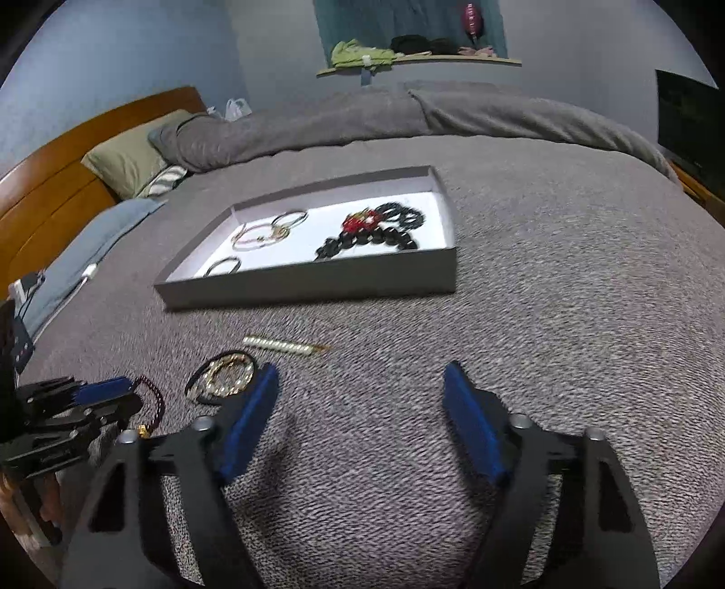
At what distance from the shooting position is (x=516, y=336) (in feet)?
0.469

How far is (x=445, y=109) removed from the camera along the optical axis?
1.813 feet

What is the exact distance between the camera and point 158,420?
14.3cm

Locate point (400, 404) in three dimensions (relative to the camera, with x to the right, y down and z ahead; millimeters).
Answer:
(21, 53, 131)

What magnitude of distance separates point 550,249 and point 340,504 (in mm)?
237

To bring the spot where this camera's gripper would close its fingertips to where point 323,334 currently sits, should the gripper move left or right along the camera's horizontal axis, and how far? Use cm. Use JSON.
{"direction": "left", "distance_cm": 2.4}

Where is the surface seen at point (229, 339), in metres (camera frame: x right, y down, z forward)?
(-0.100, 0.032, 0.197)

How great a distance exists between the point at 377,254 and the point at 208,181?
812 millimetres

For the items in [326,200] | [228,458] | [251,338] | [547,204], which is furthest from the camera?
[326,200]

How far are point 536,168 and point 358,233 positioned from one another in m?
0.335

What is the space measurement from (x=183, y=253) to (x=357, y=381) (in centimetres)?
27.3

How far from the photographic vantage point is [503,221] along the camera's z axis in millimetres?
243

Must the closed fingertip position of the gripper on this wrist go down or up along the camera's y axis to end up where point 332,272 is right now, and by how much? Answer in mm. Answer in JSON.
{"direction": "up", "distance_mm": 53}

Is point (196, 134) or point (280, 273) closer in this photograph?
point (280, 273)

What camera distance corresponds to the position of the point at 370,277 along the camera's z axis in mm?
188

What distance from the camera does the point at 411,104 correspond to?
59.1cm

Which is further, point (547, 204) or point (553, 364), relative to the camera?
point (547, 204)

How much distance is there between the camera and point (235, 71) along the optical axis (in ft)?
5.255

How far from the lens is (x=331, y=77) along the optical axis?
1710mm

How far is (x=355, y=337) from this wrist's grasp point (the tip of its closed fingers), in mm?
45

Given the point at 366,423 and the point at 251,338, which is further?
the point at 251,338

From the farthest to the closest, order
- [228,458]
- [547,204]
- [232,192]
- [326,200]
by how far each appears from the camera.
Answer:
[232,192] > [326,200] > [547,204] > [228,458]

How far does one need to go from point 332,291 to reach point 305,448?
4.43 inches

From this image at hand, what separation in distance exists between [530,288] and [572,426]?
0.105m

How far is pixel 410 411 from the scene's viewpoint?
12.7 centimetres

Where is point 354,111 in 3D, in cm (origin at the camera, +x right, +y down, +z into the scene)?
(-1.2, -51.6, 65.1)

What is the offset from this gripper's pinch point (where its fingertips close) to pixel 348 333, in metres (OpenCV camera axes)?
(-0.008, -0.014, 0.048)
